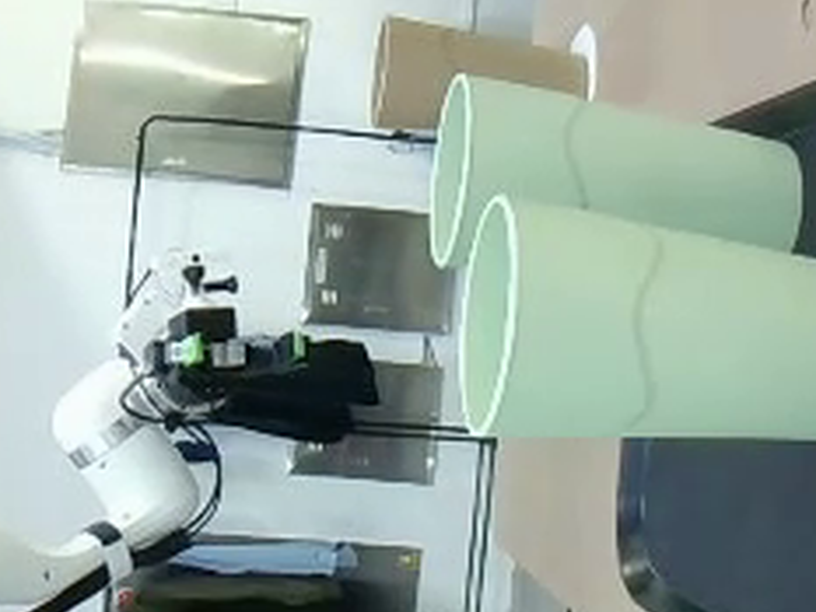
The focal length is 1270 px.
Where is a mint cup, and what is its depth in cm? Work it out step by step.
Pixel: (607, 326)
Edges: (687, 434), (689, 231)
Size in the image = √((689 − 687)² + (434 − 231)²) = 203 px
Real size ≈ 7.2 cm
Distance from the camera = focal length × real size ÷ size in the image = 1270 × 7.2 ÷ 203 = 45.0 cm
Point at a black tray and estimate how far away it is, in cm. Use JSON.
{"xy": [779, 554], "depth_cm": 56.0}
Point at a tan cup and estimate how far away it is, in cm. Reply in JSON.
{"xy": [397, 89], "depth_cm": 90.4}
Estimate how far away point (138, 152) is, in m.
4.188
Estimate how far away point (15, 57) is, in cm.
411.0
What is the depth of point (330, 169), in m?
4.286
